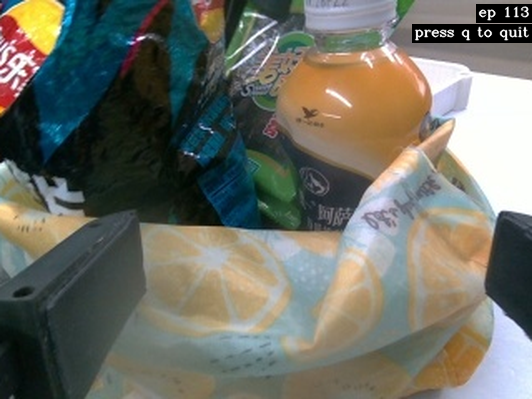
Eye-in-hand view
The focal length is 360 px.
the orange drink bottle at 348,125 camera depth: 0.12 metres
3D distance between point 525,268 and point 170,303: 0.09 metres
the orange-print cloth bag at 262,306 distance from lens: 0.11 metres
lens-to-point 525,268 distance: 0.07 metres
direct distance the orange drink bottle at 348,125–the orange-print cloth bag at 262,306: 0.06 metres
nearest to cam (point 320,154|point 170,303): point 170,303
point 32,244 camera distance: 0.10 metres
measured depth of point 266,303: 0.11 metres
